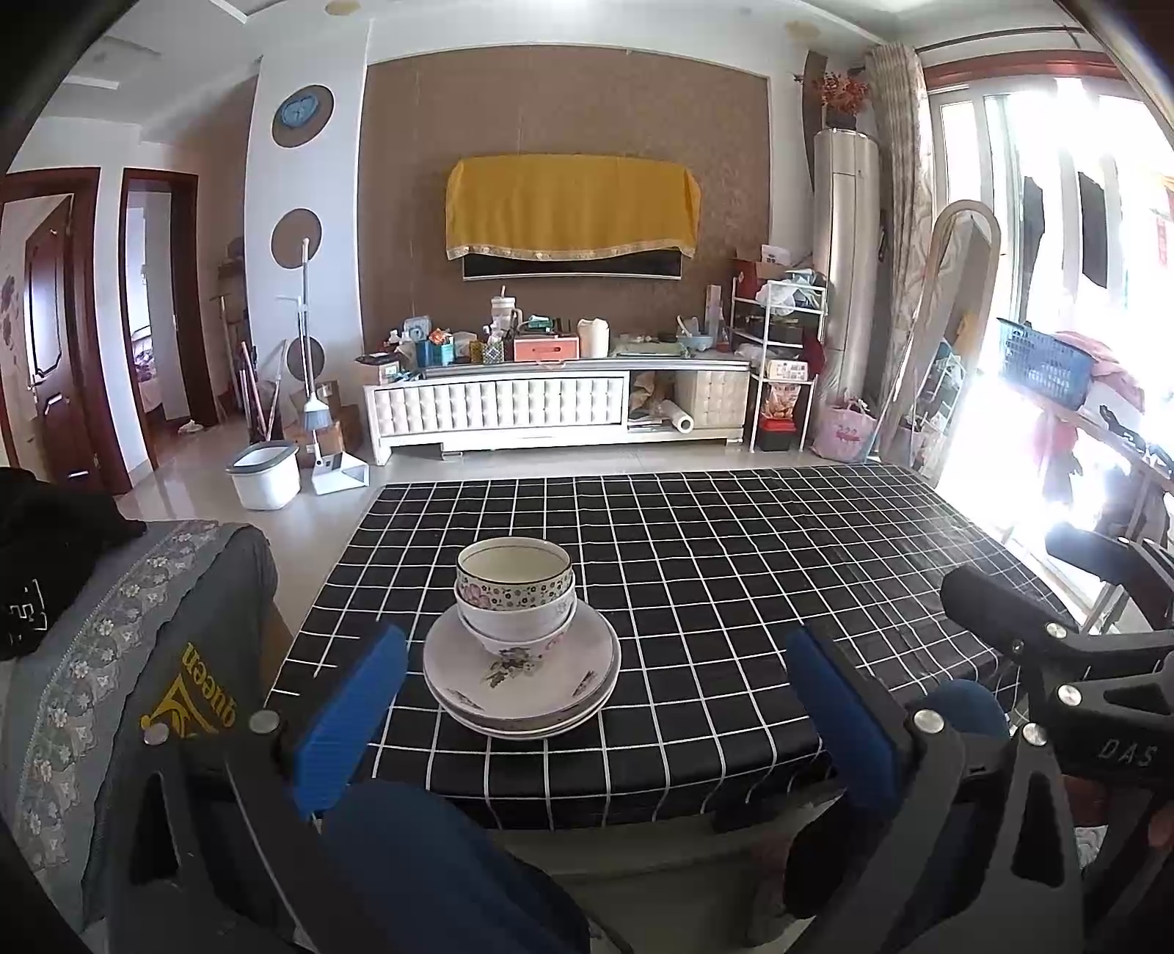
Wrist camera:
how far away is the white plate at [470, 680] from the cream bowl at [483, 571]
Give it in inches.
4.2 in.
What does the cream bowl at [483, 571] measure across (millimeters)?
98 mm.
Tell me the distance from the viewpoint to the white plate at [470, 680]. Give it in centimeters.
38.3 cm.
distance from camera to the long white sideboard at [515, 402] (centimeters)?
187.3 cm.
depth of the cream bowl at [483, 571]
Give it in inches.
15.2 in.
